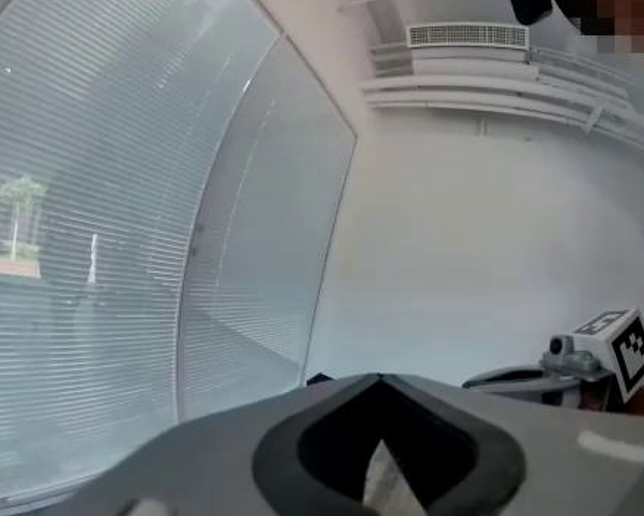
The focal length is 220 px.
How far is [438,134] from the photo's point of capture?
1.845 m

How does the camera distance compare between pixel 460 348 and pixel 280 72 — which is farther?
pixel 460 348

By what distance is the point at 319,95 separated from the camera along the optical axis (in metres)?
1.500

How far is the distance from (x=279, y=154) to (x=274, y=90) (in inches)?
15.33

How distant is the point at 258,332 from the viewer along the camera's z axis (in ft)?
4.593

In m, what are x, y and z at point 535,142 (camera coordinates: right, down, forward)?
(2.000, -1.189, 1.386)

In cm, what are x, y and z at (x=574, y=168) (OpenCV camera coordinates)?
(229.4, -89.8, 116.5)

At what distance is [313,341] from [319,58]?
7.450 ft

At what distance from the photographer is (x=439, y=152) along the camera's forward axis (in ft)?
5.878

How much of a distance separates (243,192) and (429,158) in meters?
1.651

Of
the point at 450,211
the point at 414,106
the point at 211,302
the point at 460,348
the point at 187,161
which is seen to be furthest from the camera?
the point at 414,106

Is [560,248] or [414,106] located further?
[414,106]

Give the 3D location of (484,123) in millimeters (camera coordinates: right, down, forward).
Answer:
(1562, -1420, 1662)

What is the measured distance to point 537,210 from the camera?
1290 millimetres

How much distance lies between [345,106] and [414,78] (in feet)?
2.409

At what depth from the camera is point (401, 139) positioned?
199.4 cm

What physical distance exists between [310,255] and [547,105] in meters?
2.496

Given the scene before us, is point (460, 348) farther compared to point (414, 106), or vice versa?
point (414, 106)

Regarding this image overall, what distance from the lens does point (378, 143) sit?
2083mm

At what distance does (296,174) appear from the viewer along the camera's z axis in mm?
1504

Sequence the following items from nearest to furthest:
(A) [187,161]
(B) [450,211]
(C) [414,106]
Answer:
(A) [187,161]
(B) [450,211]
(C) [414,106]

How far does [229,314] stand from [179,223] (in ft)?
1.776

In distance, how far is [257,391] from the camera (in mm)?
1408
